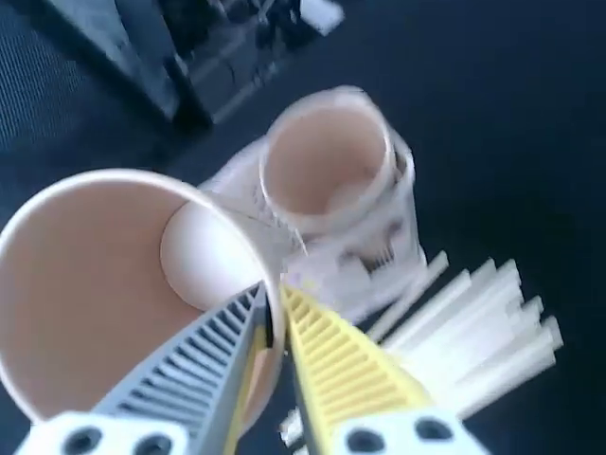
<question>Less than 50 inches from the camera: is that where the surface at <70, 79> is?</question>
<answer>Yes</answer>
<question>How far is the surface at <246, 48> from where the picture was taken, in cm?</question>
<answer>Approximately 137.0 centimetres</answer>
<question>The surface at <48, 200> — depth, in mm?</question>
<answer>Approximately 130 millimetres</answer>
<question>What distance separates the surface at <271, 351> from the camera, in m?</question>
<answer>Approximately 0.123 metres</answer>
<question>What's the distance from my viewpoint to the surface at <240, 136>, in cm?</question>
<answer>Approximately 48.8 centimetres</answer>
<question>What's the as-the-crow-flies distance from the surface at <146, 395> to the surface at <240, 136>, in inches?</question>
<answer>Approximately 16.7 inches</answer>
